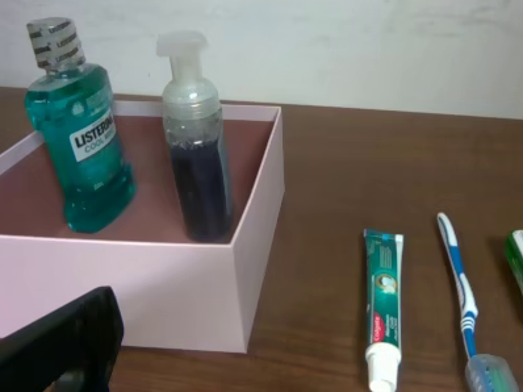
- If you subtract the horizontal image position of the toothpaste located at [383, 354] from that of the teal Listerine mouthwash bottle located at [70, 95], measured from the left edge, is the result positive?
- no
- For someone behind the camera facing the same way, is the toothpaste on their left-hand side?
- no
